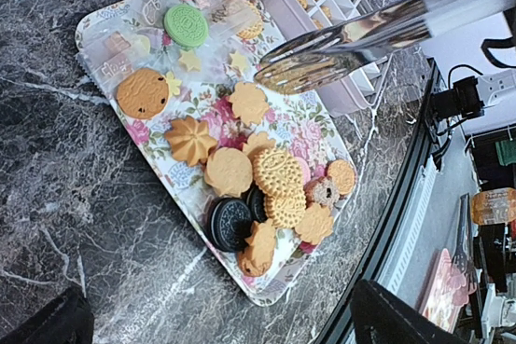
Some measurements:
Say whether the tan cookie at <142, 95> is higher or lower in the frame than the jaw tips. higher
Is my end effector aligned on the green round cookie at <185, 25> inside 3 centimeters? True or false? false
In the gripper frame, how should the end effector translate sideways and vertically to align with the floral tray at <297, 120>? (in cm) 8.6 centimeters right and 3.7 centimeters down
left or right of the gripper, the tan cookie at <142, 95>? left
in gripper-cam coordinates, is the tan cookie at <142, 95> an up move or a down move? up
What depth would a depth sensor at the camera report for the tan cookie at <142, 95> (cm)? 24.3 centimeters
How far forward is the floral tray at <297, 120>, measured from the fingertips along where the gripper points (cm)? 26.1 centimeters
